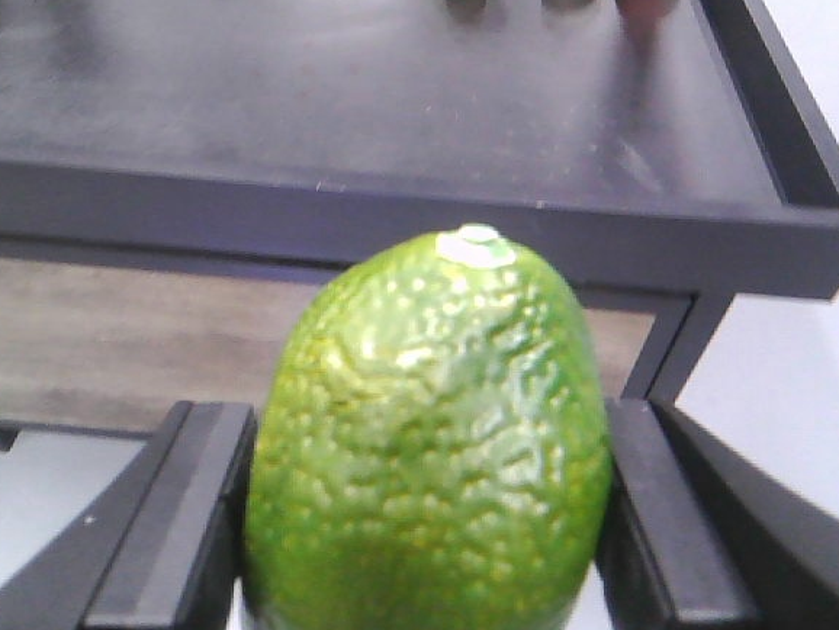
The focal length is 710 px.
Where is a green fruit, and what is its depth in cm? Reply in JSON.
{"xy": [430, 466], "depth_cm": 9.7}
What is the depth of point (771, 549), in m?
0.079
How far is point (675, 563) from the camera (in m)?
0.088
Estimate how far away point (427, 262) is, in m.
0.116
